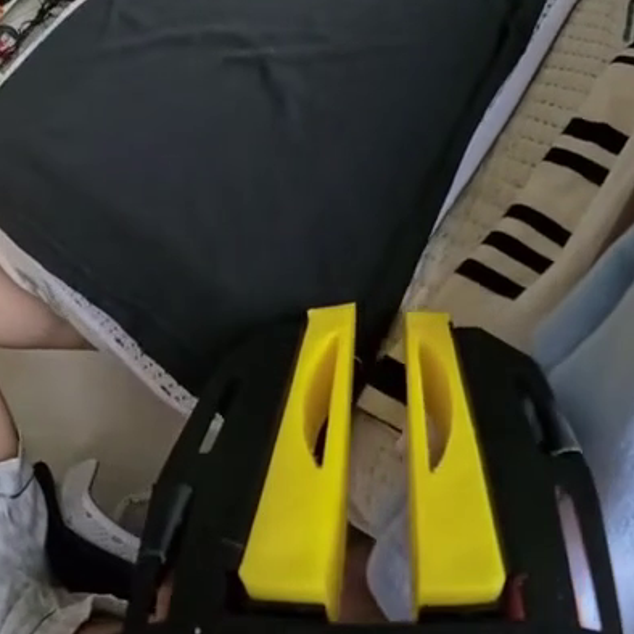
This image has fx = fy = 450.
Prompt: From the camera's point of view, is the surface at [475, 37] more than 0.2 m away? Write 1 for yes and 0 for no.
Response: 1

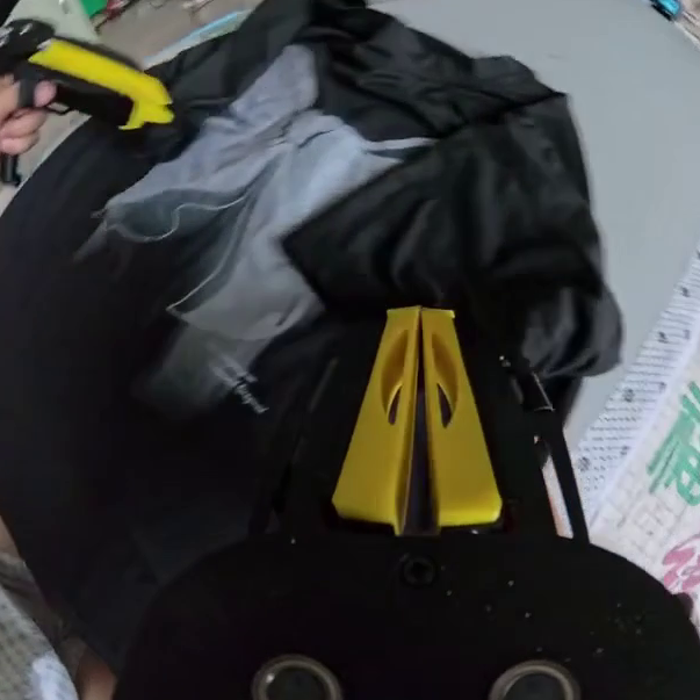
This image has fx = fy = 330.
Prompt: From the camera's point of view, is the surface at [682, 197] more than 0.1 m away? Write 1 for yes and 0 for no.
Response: 1

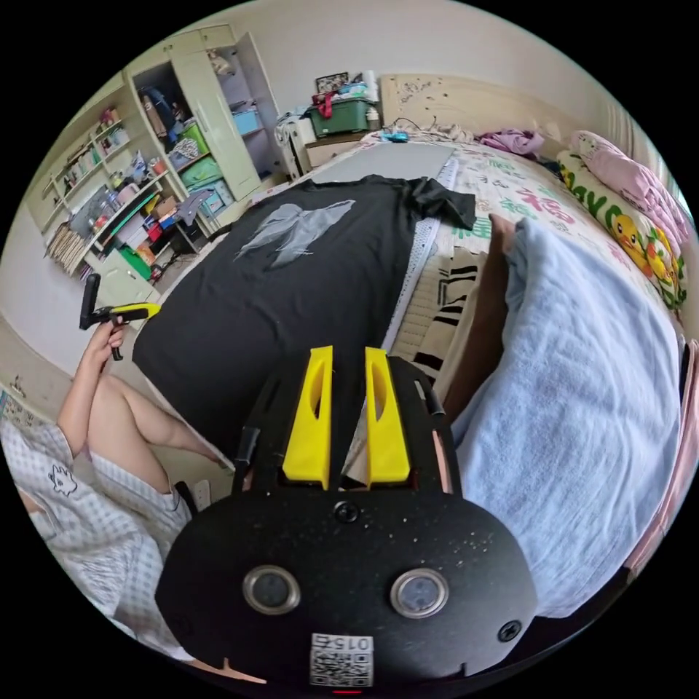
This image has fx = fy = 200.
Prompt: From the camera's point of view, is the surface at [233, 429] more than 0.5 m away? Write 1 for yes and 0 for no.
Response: 0

